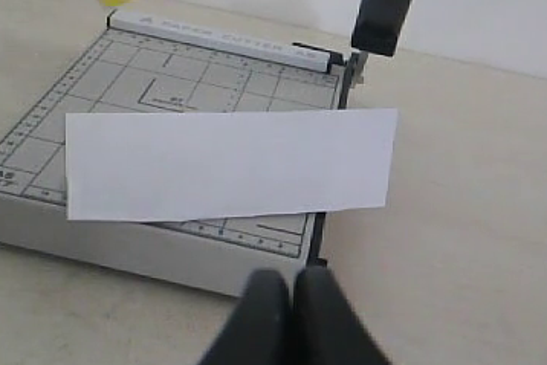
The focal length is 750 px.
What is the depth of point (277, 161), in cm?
42.9
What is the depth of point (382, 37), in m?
0.32
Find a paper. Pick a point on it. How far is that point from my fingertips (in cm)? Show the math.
Where the fingertips would meet: pixel (291, 320), depth ~ 12.0 cm
Paper: pixel (139, 167), depth ~ 40.5 cm
Forward = object depth - fingertip depth = 40.5 - 12.0 = 28.5 cm
Right of the fingertips ~ -8.3 cm
Down from the fingertips ~ -0.7 cm
Distance = sqrt(forward**2 + right**2 + down**2) = sqrt(28.5**2 + (-8.3)**2 + (-0.7)**2) = 29.7 cm
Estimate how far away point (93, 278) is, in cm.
38.4
